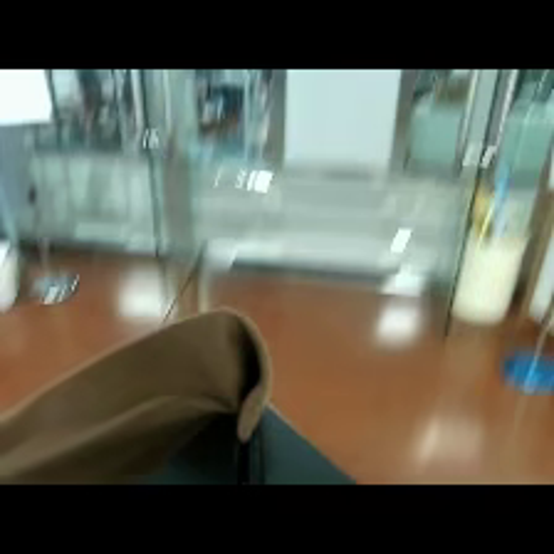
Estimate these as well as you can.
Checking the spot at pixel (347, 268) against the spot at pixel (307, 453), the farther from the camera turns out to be the spot at pixel (347, 268).
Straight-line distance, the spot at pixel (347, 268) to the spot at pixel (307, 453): 137 cm.
